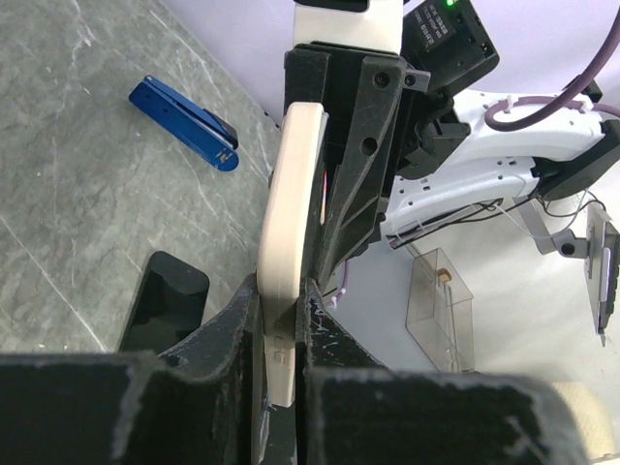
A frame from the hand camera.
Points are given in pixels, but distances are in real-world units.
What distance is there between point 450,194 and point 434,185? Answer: around 2.2 centimetres
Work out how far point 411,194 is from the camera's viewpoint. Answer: around 50.8 centimetres
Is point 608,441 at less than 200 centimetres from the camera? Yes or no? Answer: yes
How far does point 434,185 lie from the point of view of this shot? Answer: around 50.3 centimetres
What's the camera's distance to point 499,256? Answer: around 115.6 centimetres
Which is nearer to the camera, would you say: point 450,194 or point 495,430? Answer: point 495,430
